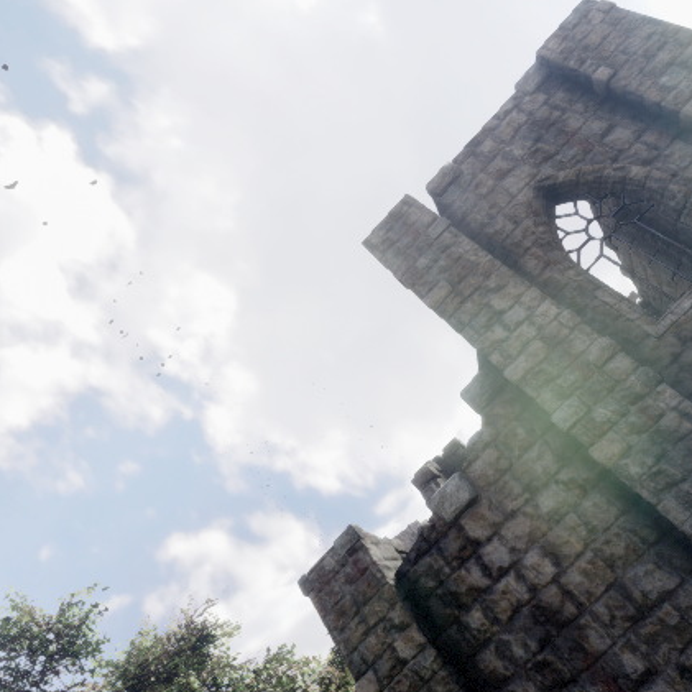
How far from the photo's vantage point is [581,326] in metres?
7.49

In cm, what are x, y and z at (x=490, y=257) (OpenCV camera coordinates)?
(243, -148, 867)

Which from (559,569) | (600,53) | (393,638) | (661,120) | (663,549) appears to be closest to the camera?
(663,549)

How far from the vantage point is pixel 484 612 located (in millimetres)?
7248

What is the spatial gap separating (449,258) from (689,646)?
6.32 meters

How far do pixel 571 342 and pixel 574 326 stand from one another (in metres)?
0.25

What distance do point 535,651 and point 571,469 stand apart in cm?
242

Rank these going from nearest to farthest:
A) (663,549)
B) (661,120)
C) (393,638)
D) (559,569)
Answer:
(663,549) → (559,569) → (393,638) → (661,120)

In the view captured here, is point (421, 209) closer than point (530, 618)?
No

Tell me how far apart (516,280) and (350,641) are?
609 centimetres

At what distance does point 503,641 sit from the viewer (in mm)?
7012

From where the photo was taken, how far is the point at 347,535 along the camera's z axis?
27.7ft

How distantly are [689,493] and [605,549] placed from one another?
1.28 meters

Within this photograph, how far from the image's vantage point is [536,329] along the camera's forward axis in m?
7.83

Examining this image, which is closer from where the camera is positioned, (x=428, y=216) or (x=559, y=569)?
(x=559, y=569)

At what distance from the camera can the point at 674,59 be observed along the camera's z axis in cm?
813

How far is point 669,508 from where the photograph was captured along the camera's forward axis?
6.21 m

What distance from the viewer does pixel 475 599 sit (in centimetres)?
736

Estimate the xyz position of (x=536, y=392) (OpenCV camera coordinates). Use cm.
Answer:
(279, 67, 751)

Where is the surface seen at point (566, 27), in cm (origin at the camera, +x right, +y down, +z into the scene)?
(402, -578, 942)

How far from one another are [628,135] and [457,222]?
10.0ft

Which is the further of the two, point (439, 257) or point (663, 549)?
point (439, 257)

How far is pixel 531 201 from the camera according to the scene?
8947 mm
